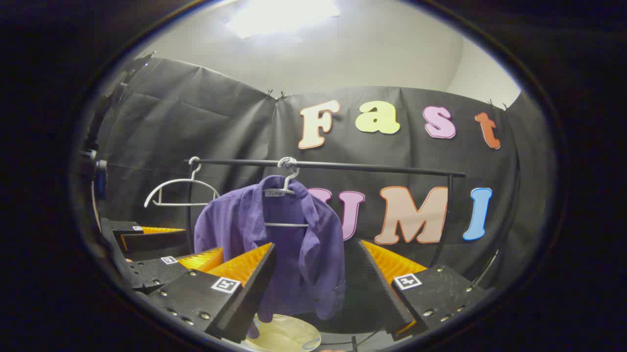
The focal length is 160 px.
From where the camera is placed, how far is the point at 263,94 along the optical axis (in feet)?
3.289

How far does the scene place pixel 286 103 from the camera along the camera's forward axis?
3.575ft

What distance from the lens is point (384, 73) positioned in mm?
771

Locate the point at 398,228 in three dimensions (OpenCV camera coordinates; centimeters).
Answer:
(37.4, 24.2, 59.3)

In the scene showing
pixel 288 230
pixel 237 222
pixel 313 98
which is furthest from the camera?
pixel 313 98

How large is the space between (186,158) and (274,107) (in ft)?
2.678

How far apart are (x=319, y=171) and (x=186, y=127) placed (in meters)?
0.786

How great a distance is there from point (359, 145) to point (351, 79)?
633 millimetres

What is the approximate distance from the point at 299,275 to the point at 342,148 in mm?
696

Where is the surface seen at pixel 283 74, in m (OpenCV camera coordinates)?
(-0.275, -1.053, 1.057)

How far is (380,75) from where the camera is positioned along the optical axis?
78.4 centimetres

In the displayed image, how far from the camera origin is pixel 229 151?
0.762 metres

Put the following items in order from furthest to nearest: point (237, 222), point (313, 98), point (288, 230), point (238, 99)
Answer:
point (313, 98)
point (238, 99)
point (288, 230)
point (237, 222)

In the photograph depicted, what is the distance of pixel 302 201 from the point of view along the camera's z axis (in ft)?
1.232

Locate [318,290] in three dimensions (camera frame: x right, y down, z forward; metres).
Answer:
(0.013, 0.419, 0.398)

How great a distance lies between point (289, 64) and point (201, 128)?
95.2 centimetres

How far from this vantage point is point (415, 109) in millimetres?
667

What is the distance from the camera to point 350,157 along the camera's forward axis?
774 millimetres

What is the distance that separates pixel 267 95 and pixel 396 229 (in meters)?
1.340

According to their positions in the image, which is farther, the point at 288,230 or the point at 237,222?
the point at 288,230

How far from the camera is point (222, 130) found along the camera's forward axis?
72.5 cm

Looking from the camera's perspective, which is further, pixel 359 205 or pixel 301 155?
pixel 301 155

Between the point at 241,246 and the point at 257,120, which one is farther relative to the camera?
the point at 257,120
